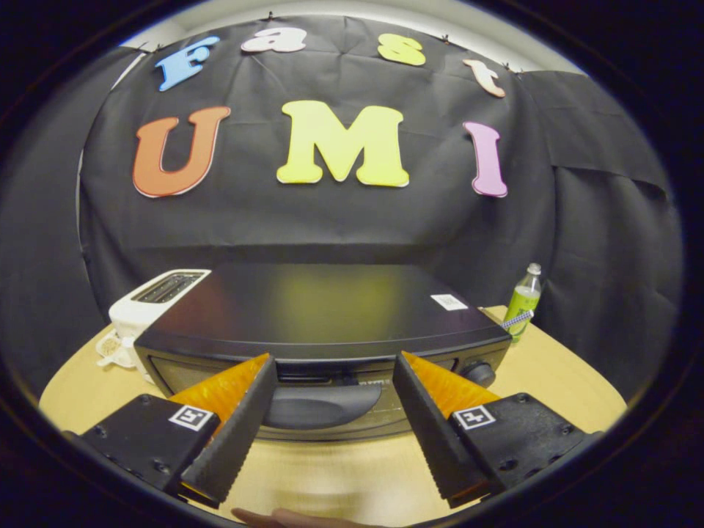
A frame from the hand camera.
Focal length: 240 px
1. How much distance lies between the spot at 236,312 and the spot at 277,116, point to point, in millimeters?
approx. 620mm
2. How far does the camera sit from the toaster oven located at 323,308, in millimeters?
approx. 214mm
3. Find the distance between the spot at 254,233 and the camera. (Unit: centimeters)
approx. 54.6cm
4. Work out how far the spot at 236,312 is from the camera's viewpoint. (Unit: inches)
approx. 7.6in
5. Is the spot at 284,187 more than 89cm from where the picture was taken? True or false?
false
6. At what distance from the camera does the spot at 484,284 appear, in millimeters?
approx. 713mm
